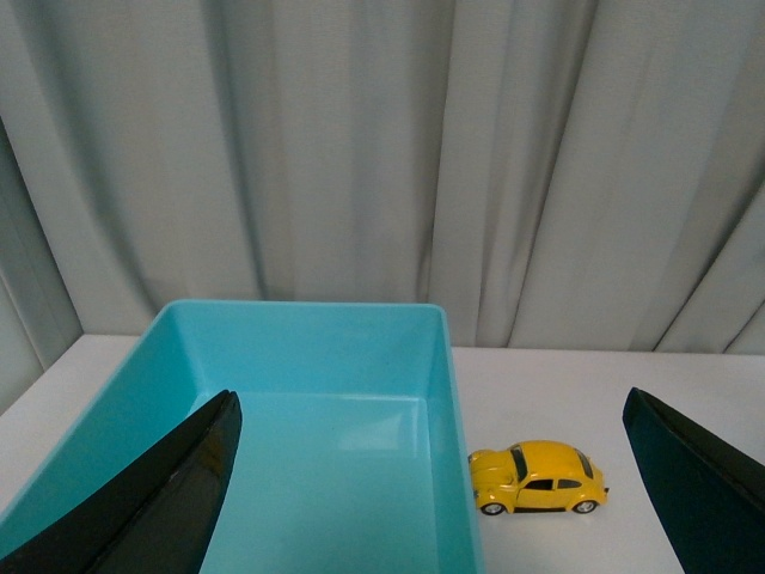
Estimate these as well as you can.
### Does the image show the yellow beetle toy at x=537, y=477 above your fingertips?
Nope

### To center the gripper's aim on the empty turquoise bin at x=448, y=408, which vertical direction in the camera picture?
down

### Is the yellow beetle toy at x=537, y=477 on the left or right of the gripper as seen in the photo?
right

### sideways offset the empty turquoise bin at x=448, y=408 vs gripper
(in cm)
3.6 to the right

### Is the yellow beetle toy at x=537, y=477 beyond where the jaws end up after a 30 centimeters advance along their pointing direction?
Nope

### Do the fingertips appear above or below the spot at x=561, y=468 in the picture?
Above

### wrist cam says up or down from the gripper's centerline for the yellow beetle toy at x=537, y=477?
down

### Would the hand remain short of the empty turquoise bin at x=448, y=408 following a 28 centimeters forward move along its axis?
Nope

